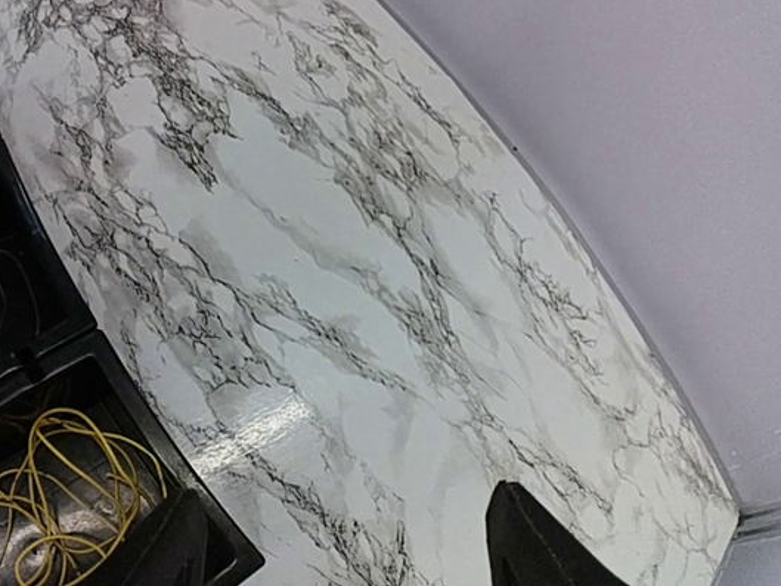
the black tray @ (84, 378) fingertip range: 6 inches
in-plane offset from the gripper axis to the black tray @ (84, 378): left 4 inches, down 2 inches
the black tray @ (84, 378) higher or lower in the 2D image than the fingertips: higher
